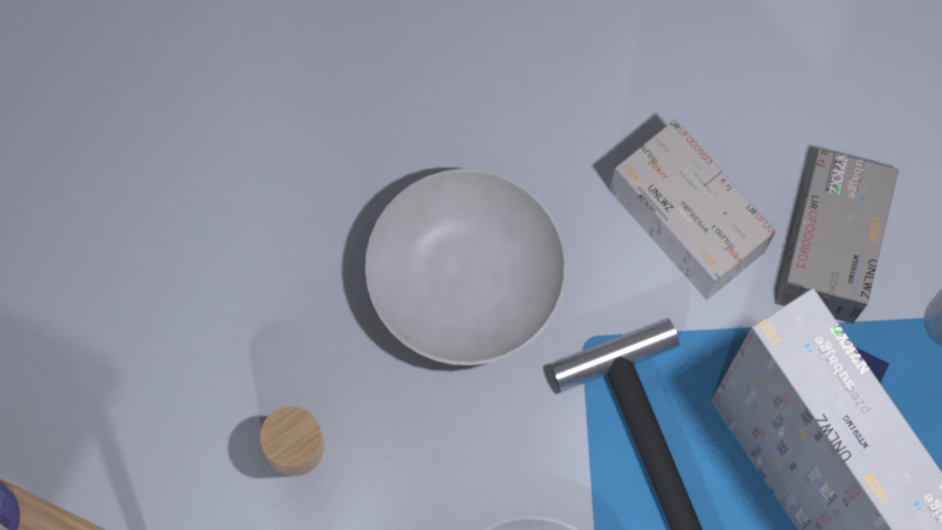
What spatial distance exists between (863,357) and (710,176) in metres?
0.207

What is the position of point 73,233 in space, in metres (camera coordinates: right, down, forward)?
(-0.348, -0.027, 2.115)

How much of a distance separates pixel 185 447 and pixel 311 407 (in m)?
0.113

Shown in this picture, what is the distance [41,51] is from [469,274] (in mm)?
433

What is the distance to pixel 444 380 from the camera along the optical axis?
6.842 ft

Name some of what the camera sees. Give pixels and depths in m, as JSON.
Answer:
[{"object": "box", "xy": [691, 209], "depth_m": 2.048}]

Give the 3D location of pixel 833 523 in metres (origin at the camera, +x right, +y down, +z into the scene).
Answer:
(0.287, 0.204, 1.916)

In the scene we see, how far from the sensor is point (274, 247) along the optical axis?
6.932 feet

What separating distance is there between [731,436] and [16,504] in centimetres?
60.6

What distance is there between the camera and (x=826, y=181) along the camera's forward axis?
2050 millimetres

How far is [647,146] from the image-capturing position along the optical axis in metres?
2.062

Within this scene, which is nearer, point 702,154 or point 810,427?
point 810,427

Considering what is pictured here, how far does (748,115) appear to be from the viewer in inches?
84.44

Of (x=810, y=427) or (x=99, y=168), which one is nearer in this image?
(x=810, y=427)

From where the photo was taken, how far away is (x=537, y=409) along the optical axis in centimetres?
208.0

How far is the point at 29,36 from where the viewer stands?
7.081ft

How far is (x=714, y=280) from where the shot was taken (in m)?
2.034
